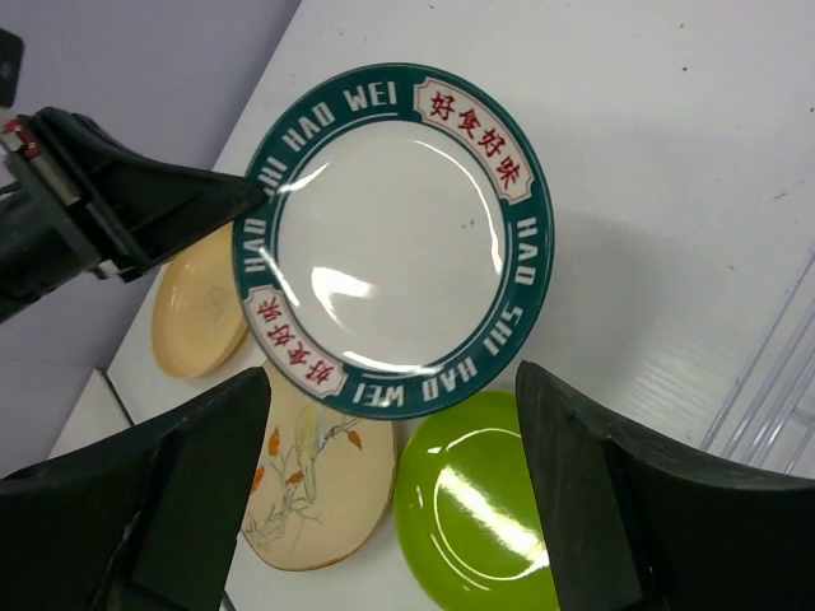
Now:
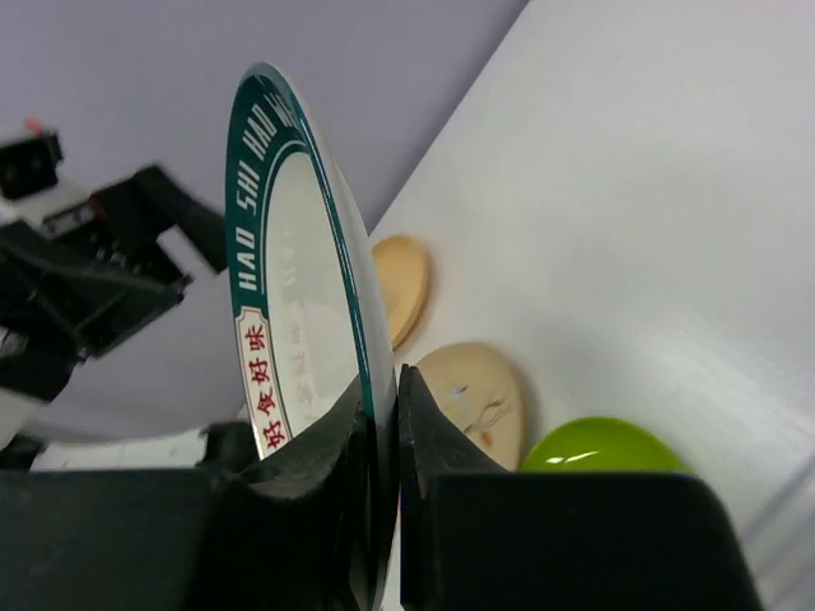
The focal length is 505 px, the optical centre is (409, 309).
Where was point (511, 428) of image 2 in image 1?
[375, 428]
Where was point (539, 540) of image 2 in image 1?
on the gripper
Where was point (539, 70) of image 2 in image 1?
[347, 38]
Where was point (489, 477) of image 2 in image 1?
on the gripper
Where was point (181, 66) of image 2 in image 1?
out of view
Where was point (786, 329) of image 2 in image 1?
[630, 278]
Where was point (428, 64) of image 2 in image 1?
[221, 33]
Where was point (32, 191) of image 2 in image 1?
moved
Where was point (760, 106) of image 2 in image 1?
[571, 65]
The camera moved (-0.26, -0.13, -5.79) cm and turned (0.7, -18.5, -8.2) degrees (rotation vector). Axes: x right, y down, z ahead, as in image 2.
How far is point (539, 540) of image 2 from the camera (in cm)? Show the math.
In image 1: it moves with the camera, so can't triangulate
Depth by eye ≈ 3.2 cm
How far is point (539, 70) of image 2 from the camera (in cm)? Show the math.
In image 1: (347, 38)
Lens distortion: small
Corrected for the turn = (347, 38) rotated by (-0.7, 18.5, 8.2) degrees = (551, 45)
Parallax in y = 45 − 70 = -25 px
Pixels from centre = 45 − 309 = -264 px
Depth = (focal length × move down − pixels from centre × move ahead) ÷ parallax = (505 × (-0.13) − (-264) × (-5.79)) ÷ (-25) = (-65.65 − 1528.56) ÷ (-25) = -1594.21 ÷ (-25) = 63.8 cm
